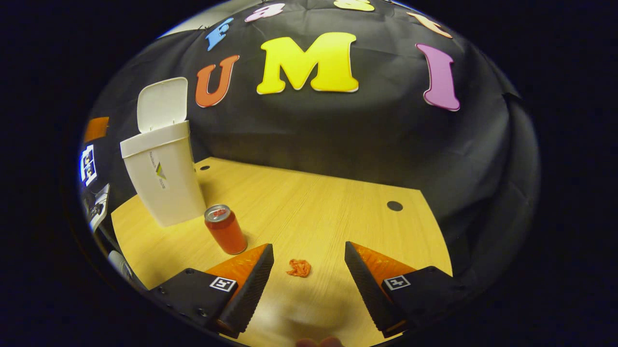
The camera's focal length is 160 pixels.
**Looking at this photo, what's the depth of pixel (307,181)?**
55.5 centimeters

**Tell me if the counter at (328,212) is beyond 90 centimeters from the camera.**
nope

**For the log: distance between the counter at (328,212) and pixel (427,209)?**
33.1 centimeters

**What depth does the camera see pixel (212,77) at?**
46.0 centimeters

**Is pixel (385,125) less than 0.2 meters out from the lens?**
nope

